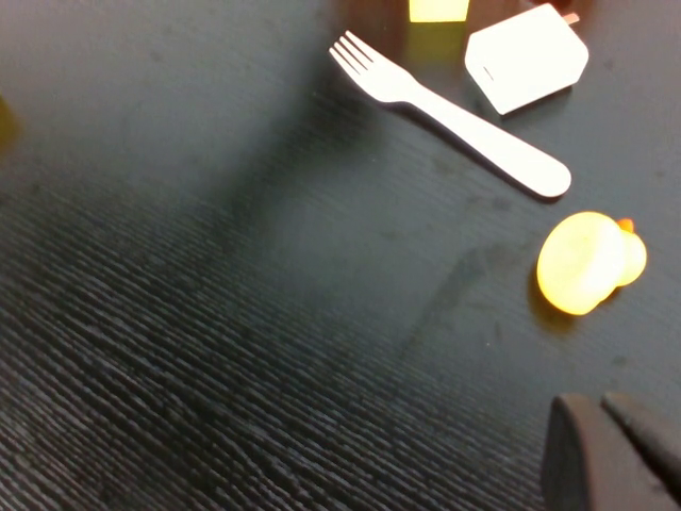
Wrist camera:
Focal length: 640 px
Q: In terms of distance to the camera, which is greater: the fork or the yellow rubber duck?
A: The fork
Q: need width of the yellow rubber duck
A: 5 cm
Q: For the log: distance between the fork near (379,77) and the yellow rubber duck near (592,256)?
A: 17 cm
